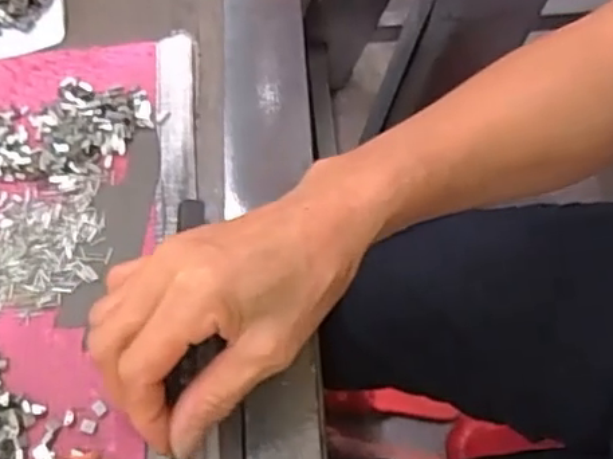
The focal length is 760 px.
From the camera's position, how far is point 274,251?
1.018 ft

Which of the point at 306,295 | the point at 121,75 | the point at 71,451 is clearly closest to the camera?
the point at 306,295

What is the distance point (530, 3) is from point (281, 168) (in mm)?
343

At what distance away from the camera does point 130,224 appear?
397 millimetres

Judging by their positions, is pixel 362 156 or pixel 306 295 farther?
pixel 362 156

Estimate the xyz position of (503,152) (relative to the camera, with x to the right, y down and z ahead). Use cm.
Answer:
(9.3, -3.8, 36.3)

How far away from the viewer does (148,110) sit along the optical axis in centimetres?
42.2

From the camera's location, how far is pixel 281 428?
36.3 cm

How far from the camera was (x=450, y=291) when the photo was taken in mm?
527

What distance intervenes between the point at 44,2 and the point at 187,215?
7.43 inches

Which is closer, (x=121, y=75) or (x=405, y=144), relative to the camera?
(x=405, y=144)

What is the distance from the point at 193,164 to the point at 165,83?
0.181 feet

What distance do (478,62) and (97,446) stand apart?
49.7 centimetres

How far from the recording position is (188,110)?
424 millimetres

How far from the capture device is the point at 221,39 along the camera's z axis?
18.07 inches

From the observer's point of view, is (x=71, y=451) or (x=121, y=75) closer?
(x=71, y=451)

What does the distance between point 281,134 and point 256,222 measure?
0.356ft

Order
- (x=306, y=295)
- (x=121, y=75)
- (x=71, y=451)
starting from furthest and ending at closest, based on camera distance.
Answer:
1. (x=121, y=75)
2. (x=71, y=451)
3. (x=306, y=295)

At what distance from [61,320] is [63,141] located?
10.1cm

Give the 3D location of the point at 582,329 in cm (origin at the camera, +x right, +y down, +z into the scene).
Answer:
(17.6, 6.2, 50.5)

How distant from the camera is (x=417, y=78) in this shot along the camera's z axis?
704 millimetres

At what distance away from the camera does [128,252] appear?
15.44 inches

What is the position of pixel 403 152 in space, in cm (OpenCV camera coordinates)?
(4.4, -3.6, 35.0)
